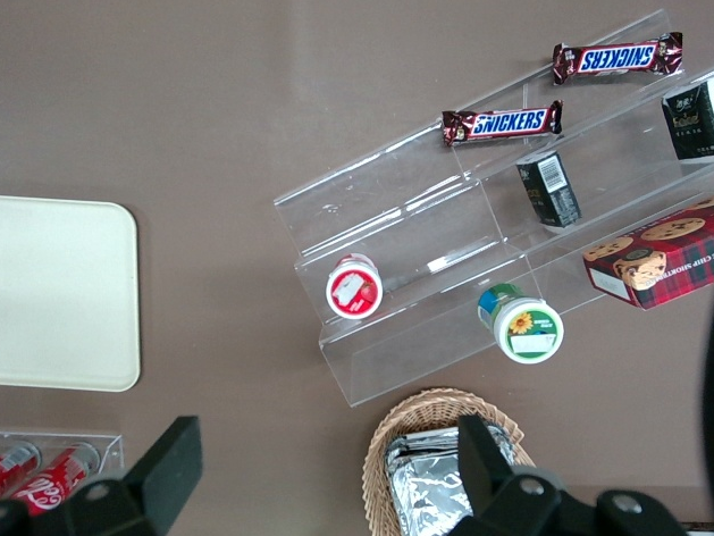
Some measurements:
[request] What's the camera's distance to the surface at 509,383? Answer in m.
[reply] I'd say 0.611 metres.
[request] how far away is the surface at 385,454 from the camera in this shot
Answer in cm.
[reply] Maybe 59.2 centimetres.
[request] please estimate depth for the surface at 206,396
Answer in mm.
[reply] That's 625 millimetres.
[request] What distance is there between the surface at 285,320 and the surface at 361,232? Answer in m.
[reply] Roughly 0.158 metres.
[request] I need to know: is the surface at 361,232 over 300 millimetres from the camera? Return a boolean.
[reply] True
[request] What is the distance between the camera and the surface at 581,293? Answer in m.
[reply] Estimated at 0.538 metres.
